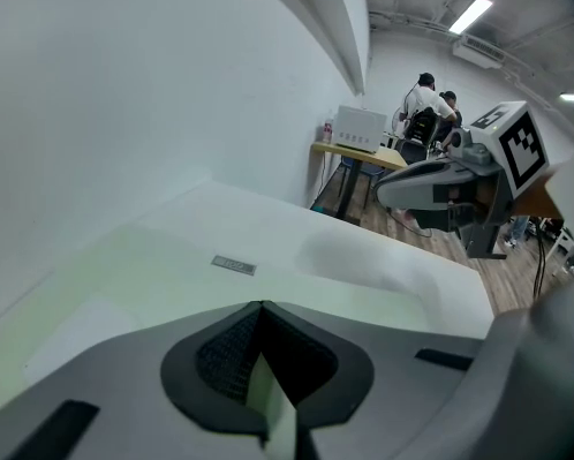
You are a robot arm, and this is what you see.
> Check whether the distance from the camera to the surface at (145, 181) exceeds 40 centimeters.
no
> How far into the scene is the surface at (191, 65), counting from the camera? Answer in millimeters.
212 millimeters
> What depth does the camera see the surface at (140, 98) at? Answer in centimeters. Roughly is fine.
17 centimeters
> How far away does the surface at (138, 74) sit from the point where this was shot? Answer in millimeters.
143 millimeters
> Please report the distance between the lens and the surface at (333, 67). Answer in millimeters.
1050 millimeters
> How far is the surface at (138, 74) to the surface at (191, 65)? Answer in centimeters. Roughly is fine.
11 centimeters
